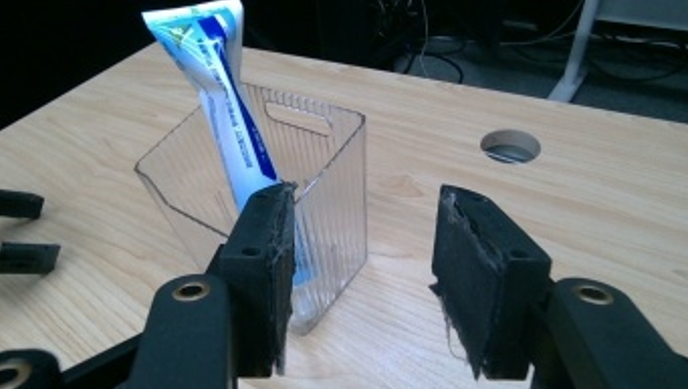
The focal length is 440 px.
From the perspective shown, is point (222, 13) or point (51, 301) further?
point (51, 301)

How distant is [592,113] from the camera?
1.350 ft

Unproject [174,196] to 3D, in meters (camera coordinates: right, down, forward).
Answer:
(-0.109, 0.001, 0.279)

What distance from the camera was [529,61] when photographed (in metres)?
1.712

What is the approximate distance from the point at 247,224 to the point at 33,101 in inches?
39.46

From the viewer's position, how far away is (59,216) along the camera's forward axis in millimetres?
389

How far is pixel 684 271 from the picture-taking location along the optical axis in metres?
0.280

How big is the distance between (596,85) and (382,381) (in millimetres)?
1625

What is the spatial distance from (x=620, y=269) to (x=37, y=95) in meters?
1.015

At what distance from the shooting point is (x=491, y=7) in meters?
1.459

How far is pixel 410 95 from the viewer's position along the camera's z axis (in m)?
0.467

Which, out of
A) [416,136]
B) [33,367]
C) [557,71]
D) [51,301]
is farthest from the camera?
[557,71]

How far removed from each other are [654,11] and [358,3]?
35.41 inches

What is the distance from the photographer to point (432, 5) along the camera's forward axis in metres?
1.851

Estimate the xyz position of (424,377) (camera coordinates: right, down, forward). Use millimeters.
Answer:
(46, 105, 248)

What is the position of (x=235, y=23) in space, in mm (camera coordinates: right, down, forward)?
(-65, -103, 262)

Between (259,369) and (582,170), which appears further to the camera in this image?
(582,170)

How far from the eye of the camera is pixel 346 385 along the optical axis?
249 millimetres

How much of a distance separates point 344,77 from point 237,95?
0.280 m

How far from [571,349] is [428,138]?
35.8 cm

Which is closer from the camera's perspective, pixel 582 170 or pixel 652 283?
pixel 652 283

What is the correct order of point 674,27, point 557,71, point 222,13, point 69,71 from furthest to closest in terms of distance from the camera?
point 557,71, point 674,27, point 69,71, point 222,13

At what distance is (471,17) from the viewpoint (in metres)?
1.633
